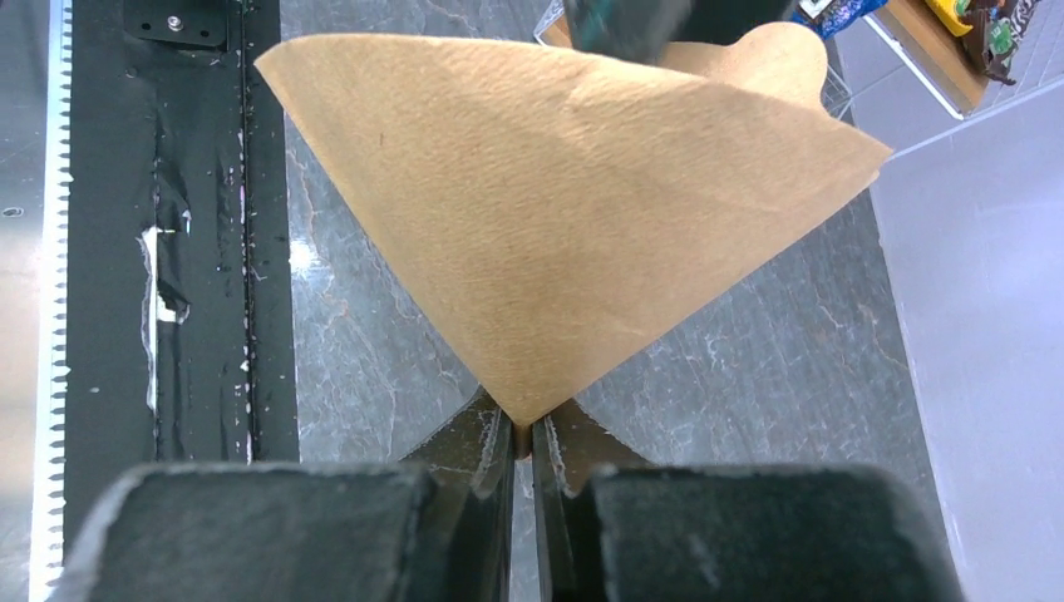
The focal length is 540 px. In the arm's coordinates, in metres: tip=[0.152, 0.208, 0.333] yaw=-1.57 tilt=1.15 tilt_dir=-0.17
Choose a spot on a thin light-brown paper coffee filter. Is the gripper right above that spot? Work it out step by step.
Thin light-brown paper coffee filter: at (574, 187)
Going straight down, the gripper lands at: (522, 366)
Offset right in the image: about -0.021 m, after correcting for the viewing angle (in raw pixels, the point is right of the landing spot)
Offset up in the image: about 0.015 m
Image right, in the arm's axes = (cos(yaw), sin(yaw)) = (cos(-1.57), sin(-1.57)) = (0.001, -1.000)
Image up, in the arm's axes = (-sin(yaw), cos(yaw)) = (1.000, 0.001)
Move = offset right * image right + offset up * image up = -0.021 * (0.001, -1.000) + 0.015 * (1.000, 0.001) = (0.015, 0.021) m
New position = tip + move = (0.152, 0.208) + (0.015, 0.021) = (0.167, 0.229) m
Length of the move = sqrt(0.015^2 + 0.021^2) = 0.026 m
Lined up (within 0.02 m)? 0.026 >= 0.02, so no
